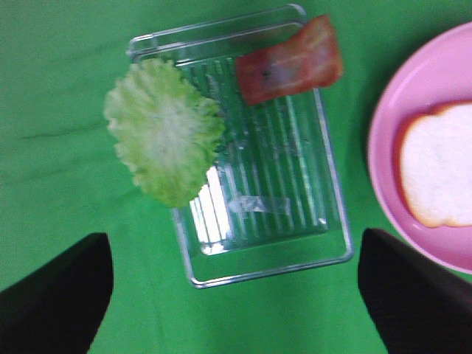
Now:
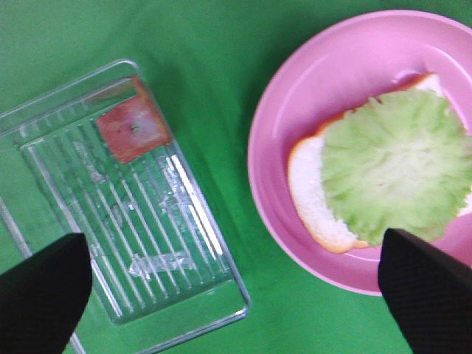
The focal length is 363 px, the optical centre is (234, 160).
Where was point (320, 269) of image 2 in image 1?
[411, 236]
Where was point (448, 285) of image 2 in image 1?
on the gripper
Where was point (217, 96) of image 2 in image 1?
[348, 63]
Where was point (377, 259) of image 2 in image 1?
[457, 241]
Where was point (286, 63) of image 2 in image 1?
[433, 43]
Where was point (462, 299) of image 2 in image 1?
on the gripper
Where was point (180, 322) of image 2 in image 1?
[260, 262]
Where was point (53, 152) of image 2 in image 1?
[188, 81]
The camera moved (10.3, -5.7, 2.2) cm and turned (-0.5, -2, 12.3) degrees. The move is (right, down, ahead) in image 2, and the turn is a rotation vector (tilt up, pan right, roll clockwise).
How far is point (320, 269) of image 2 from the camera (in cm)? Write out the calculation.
Same point in image 1: (411, 236)
Lens distortion: small
With the camera's turn undone = (411, 236) rotated by (0.5, 2, -12.3) degrees = (439, 193)
Disparity in x = 439 - 320 = 119 px
Pixels from centre = 439 - 234 = 205 px
Depth = (focal length * move right - pixels from centre * move ahead) / disparity = (363 * 10.3 - 205 * 2.2) / 119 = (3738.9 - 451) / 119 = 3287.9 / 119 = 27.6 cm
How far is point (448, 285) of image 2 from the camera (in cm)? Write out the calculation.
Same point in image 1: it moves with the camera, so can't triangulate
Depth by eye ~ 8.7 cm
